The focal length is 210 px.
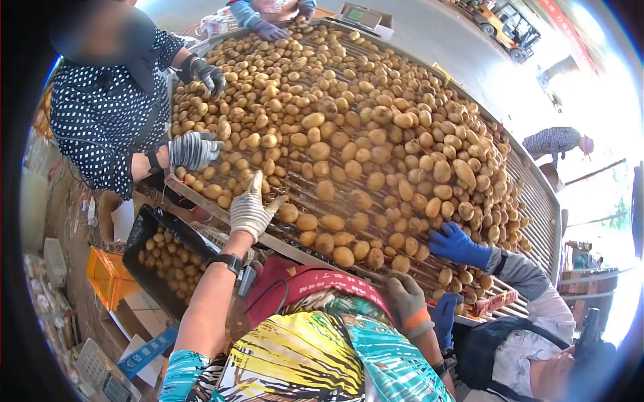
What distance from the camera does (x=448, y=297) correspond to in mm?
447

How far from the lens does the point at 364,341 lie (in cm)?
22.9

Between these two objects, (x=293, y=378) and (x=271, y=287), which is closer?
(x=293, y=378)

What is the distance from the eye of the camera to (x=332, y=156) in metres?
0.58

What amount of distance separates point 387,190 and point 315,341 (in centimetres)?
47.4

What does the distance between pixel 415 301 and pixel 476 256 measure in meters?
0.25

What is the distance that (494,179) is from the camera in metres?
0.54

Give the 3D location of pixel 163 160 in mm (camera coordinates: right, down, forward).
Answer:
(-377, -117, 330)

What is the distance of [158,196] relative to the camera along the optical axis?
104.1 cm

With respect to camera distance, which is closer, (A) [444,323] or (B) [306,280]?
(B) [306,280]

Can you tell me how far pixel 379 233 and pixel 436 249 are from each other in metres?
0.17

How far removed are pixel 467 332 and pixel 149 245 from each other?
117.1 centimetres

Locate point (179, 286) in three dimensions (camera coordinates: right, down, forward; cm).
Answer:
(-57.1, 27.0, 56.9)

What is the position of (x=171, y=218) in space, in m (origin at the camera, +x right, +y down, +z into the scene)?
(-0.623, 0.019, 0.613)

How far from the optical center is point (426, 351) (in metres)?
0.31

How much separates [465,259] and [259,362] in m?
0.55

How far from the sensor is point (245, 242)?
387 millimetres

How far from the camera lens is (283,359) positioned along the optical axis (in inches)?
6.78

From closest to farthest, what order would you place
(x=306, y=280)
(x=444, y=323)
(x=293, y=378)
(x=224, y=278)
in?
(x=293, y=378) < (x=224, y=278) < (x=306, y=280) < (x=444, y=323)

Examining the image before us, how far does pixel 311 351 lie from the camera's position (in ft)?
0.62

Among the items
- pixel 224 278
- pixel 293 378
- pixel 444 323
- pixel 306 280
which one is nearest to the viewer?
pixel 293 378

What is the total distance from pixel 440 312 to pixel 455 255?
0.17 metres

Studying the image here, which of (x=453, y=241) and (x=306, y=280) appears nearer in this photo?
(x=306, y=280)
